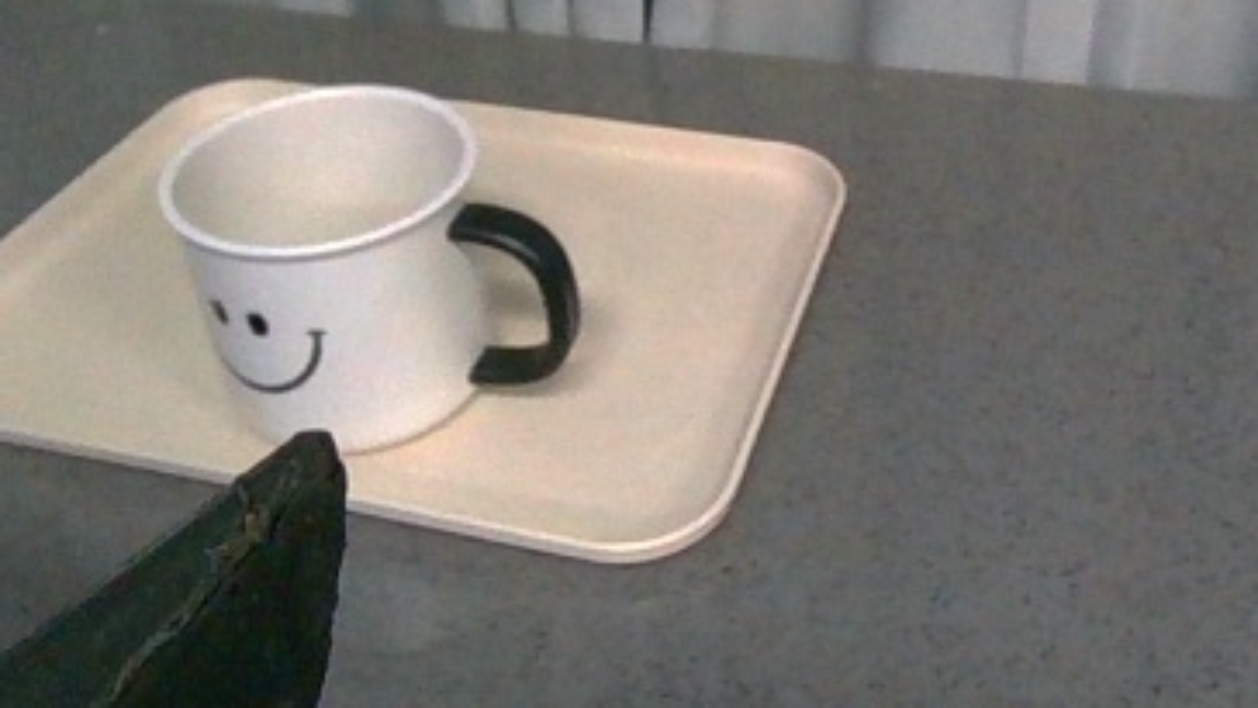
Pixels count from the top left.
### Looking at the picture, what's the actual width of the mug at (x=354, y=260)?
Approximately 0.095 m.

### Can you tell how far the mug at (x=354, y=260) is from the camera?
Approximately 0.394 m.

